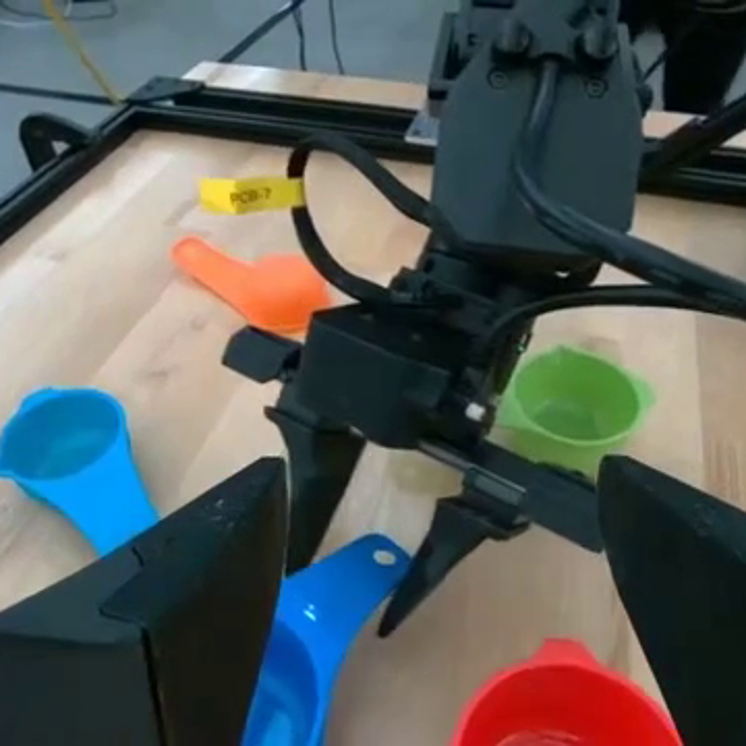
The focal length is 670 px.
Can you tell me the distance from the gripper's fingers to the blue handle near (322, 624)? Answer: Something like 17.4 centimetres.
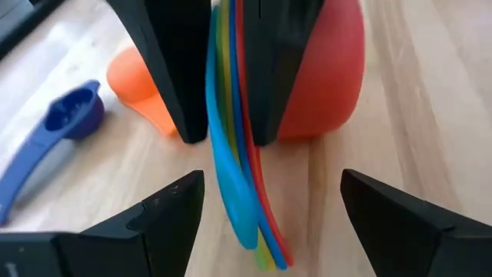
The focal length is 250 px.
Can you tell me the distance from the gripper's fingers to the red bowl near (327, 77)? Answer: Something like 5.1 centimetres.
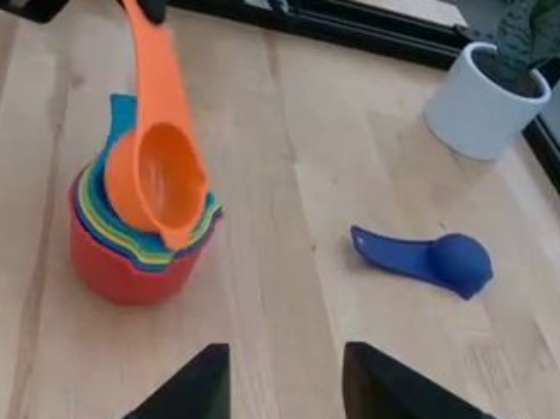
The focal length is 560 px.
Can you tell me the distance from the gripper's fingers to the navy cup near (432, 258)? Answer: Something like 36.1 centimetres.
